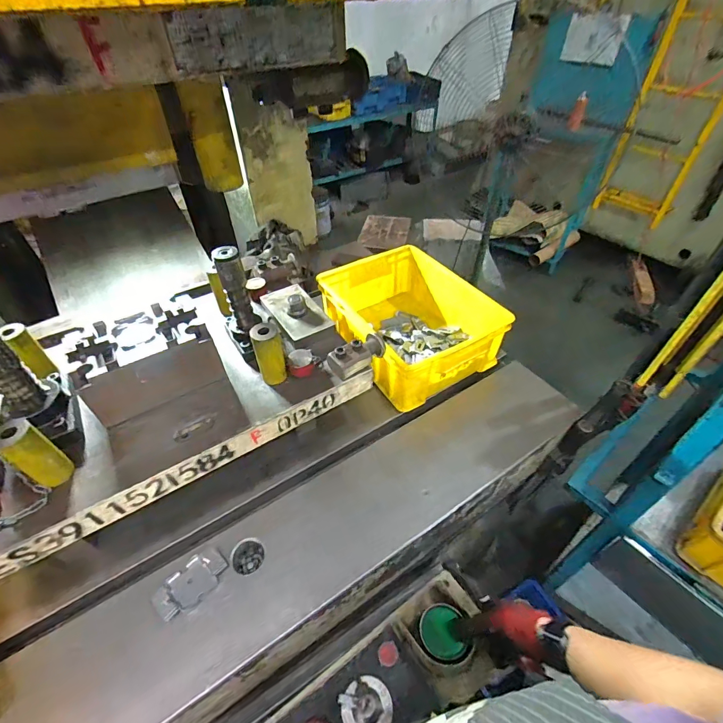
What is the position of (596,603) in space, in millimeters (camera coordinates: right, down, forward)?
(734, 754, 1189)

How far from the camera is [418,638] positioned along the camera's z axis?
0.560m

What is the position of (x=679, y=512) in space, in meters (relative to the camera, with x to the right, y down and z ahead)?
(0.719, 0.342, 0.862)

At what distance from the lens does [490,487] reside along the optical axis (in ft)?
2.063

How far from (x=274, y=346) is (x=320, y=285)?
274 millimetres

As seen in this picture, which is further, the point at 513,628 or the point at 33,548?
the point at 513,628

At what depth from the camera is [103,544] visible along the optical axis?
57.6 centimetres

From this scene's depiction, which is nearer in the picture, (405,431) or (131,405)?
(131,405)

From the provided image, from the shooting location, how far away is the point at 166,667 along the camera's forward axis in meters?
0.462

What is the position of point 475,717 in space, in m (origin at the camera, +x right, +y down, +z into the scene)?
(0.082, 0.257, 0.274)

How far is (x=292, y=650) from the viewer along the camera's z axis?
0.541 metres

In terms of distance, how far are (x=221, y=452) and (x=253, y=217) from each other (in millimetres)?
673

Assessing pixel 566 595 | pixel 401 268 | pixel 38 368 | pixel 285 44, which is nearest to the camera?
pixel 285 44

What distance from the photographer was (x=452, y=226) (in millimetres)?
2101

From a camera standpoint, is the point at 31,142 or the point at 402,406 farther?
the point at 402,406

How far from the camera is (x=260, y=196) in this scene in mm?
951

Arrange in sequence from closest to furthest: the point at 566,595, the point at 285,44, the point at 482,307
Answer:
the point at 285,44 < the point at 482,307 < the point at 566,595

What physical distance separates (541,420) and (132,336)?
70.7 cm

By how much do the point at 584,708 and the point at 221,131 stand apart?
0.523 meters

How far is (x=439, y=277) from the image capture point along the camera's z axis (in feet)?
2.764

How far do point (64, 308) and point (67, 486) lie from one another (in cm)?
83.8

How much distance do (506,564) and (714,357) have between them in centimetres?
105.0

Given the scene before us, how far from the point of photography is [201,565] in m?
0.529
